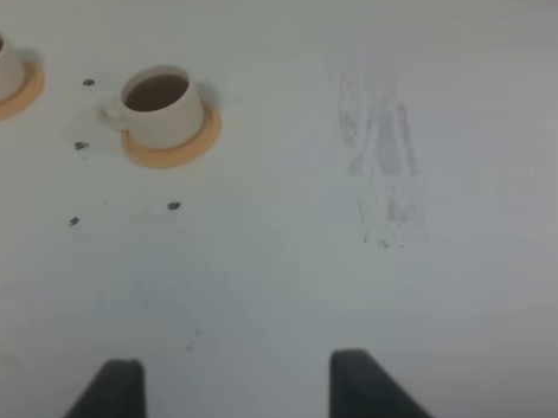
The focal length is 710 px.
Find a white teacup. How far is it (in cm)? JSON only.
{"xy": [159, 104], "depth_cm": 51.1}
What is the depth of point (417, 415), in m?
0.092
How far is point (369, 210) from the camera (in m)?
0.442
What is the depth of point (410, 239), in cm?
42.1
